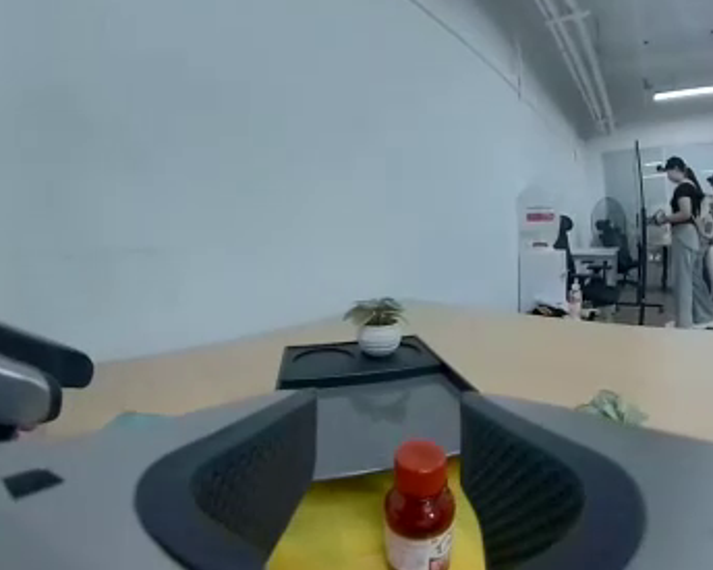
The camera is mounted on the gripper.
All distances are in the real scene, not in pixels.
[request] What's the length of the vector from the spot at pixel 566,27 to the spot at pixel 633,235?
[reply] The distance of the spot at pixel 566,27 from the spot at pixel 633,235 is about 3263 mm.
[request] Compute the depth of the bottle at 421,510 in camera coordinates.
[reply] The camera sees the bottle at 421,510 at a depth of 169 mm.
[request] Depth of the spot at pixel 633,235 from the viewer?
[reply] The depth of the spot at pixel 633,235 is 3606 mm.
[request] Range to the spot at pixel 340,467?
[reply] Relative to the camera, the spot at pixel 340,467 sits at a depth of 235 mm.
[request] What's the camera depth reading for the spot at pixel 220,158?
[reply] Seen from the camera, the spot at pixel 220,158 lies at a depth of 735 mm.
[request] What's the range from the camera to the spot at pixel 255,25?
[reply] The spot at pixel 255,25 lies at roughly 727 mm from the camera.
